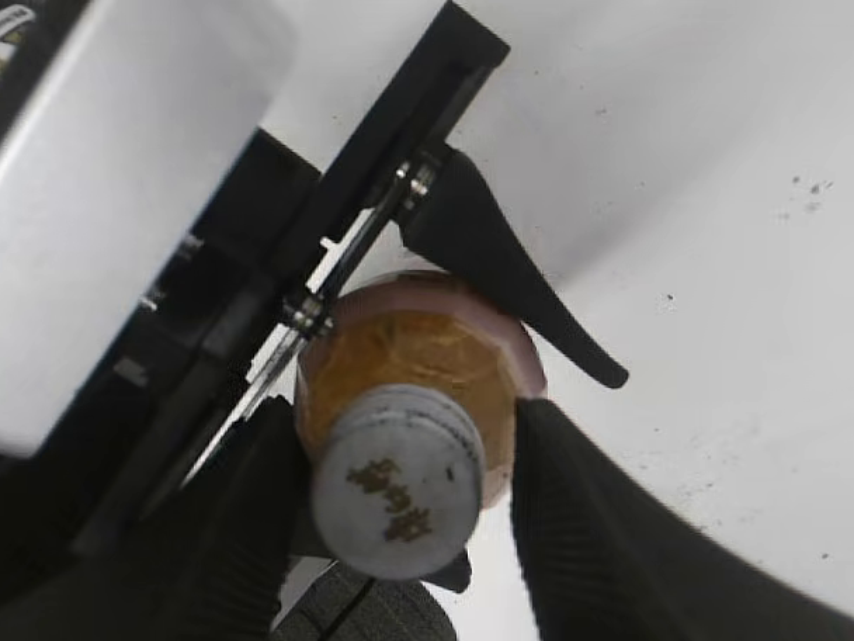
How far is the fingertip position from the cap at <396, 482>? Reply in plain English.
The cap at <396, 482> sits 0.8 centimetres from the gripper's fingertips.

